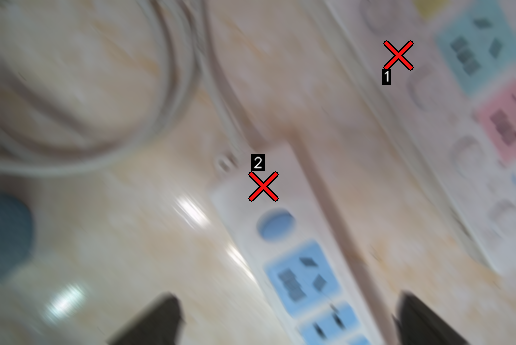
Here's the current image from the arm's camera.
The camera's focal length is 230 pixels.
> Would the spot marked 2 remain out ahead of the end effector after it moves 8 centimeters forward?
No
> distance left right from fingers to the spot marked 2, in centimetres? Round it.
left: 1
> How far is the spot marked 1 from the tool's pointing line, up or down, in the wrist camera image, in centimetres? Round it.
up: 9
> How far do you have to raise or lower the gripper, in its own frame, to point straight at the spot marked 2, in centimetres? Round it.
up: 3
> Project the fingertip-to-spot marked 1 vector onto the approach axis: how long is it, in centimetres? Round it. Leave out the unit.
7
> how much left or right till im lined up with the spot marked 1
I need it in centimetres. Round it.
right: 6
